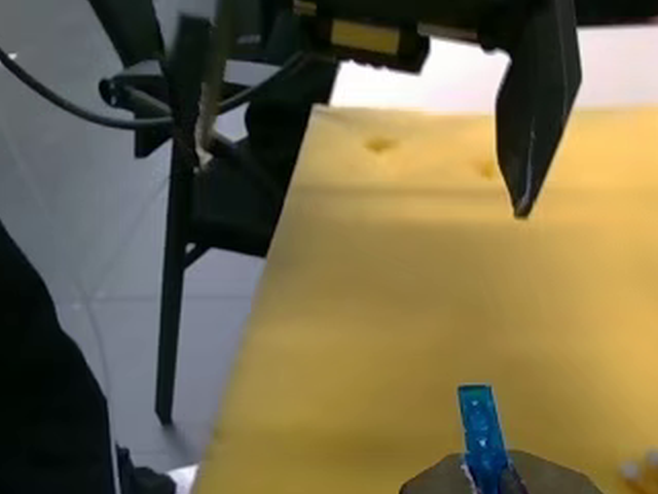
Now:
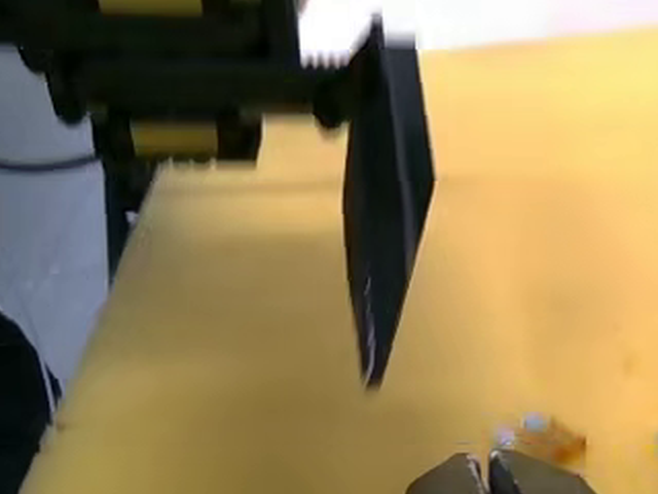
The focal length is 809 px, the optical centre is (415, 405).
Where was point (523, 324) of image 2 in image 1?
[638, 369]
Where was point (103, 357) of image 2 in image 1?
[249, 375]
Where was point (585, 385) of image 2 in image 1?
out of view
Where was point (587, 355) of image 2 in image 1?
out of view
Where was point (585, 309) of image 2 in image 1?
out of view
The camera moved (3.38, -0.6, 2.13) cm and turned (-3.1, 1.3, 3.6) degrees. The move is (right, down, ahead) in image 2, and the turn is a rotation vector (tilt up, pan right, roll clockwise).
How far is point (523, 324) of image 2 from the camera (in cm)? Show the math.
In image 1: (638, 369)
Lens distortion: small
Without the rotation = (638, 369) rotated by (3.1, -1.3, -3.6) degrees = (615, 312)
Parallax in x = 615 − 523 = 92 px
Pixels from centre = 615 − 415 = 200 px
Depth = (focal length × move right − pixels from centre × move ahead) / parallax = (809 × 3.38 − 200 × 2.13) / 92 = (2734.42 − 426) / 92 = 2308.42 / 92 = 25.1 cm
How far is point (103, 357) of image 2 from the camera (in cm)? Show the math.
In image 1: (249, 375)
Lens distortion: small
Without the rotation = (249, 375) rotated by (3.1, -1.3, -3.6) degrees = (226, 342)
Parallax in x = 226 − 103 = 123 px
Pixels from centre = 226 − 415 = -189 px
Depth = (focal length × move right − pixels from centre × move ahead) / parallax = (809 × 3.38 − (-189) × 2.13) / 123 = (2734.42 − (-402.57)) / 123 = 3136.99 / 123 = 25.5 cm
